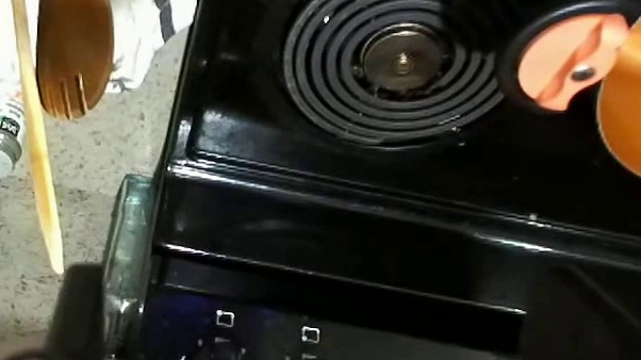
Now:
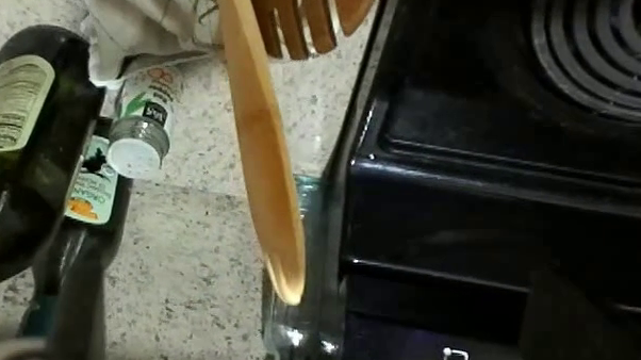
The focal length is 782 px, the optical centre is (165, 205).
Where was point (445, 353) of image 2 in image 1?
[218, 313]
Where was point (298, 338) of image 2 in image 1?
[124, 305]
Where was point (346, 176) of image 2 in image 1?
[164, 178]
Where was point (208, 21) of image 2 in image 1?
hidden
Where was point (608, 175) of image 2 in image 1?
[356, 182]
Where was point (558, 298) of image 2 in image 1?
on the gripper
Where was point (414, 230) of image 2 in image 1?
[211, 222]
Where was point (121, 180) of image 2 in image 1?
out of view
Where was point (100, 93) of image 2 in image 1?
out of view
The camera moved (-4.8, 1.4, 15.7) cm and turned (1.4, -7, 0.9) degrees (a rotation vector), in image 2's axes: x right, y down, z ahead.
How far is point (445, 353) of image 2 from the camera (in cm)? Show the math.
Same point in image 1: (218, 313)
Lens distortion: small
Without the rotation = (218, 313) rotated by (-1.4, 7, -0.9) degrees = (318, 333)
Disparity in x = 318 - 445 = -127 px
Pixels from centre = 318 - 165 = 153 px
Depth = (focal length * move right - pixels from centre * move ahead) / disparity = (782 * (-4.8) - 153 * 15.7) / (-127) = (-3753.6 - 2402.1) / (-127) = -6155.7 / (-127) = 48.5 cm
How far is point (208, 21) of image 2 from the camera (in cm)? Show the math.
Same point in image 1: hidden, so can't triangulate
Depth by eye ≈ 50.4 cm
